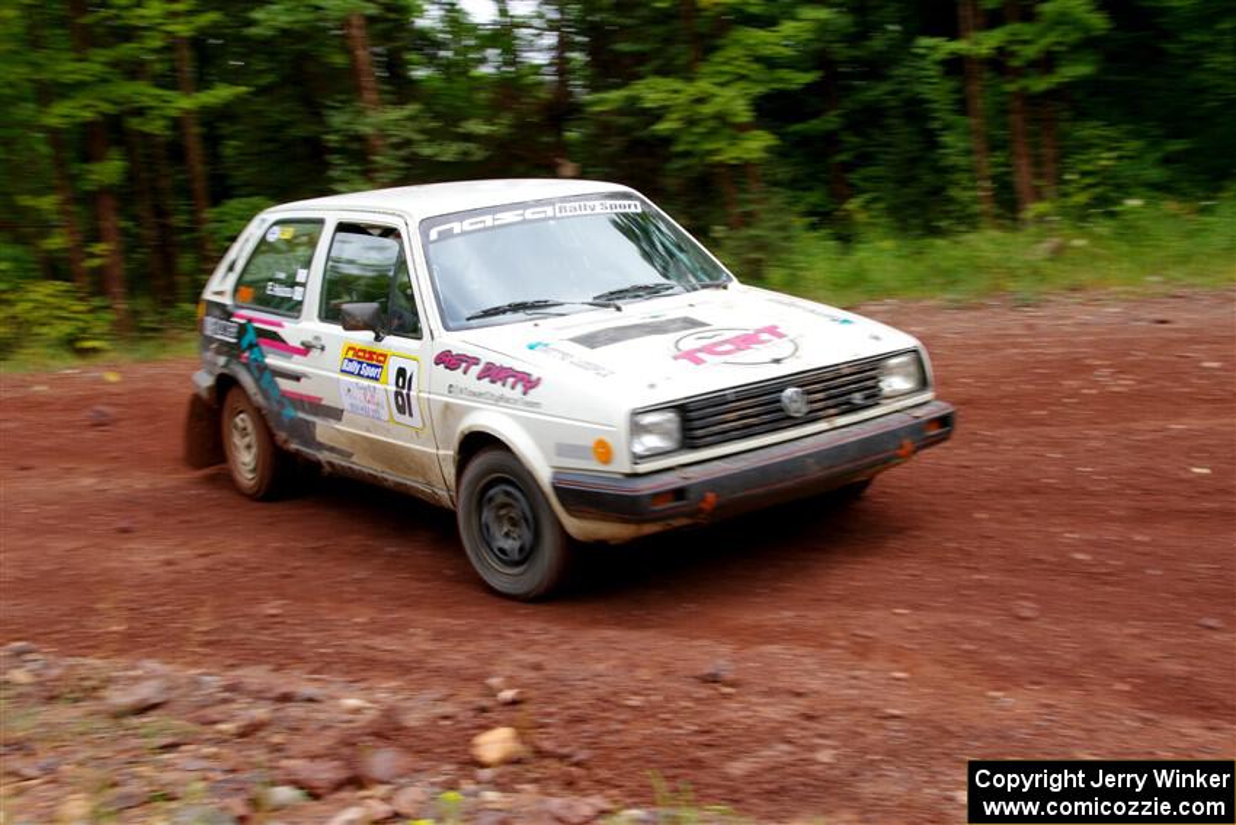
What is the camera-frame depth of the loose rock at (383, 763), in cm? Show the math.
Opposite edges: (356, 765), (410, 765)
Actual size across the line of sight ≈ 17.4 cm
Size in pixels = 410 - 356 = 54 px
Focal length ≈ 1300 px
Distance = focal length · actual size / size in pixels = 1300 · 17.4 / 54 = 418.9 cm
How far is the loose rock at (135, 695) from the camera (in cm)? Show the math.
Opposite edges: (107, 708), (169, 688)
Actual size across the line of sight ≈ 23.9 cm
Size in pixels = √((169 - 107)² + (708 - 688)²) = 65 px
Distance = focal length · actual size / size in pixels = 1300 · 23.9 / 65 = 478.0 cm
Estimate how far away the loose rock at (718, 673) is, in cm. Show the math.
Opposite edges: (695, 675), (734, 675)
Actual size across the line of sight ≈ 14.2 cm
Size in pixels = 734 - 695 = 39 px
Distance = focal length · actual size / size in pixels = 1300 · 14.2 / 39 = 473.3 cm
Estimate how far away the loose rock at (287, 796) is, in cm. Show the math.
Opposite edges: (261, 803), (305, 792)
Actual size across the line of sight ≈ 14.1 cm
Size in pixels = √((305 - 261)² + (803 - 792)²) = 45 px
Distance = focal length · actual size / size in pixels = 1300 · 14.1 / 45 = 407.3 cm
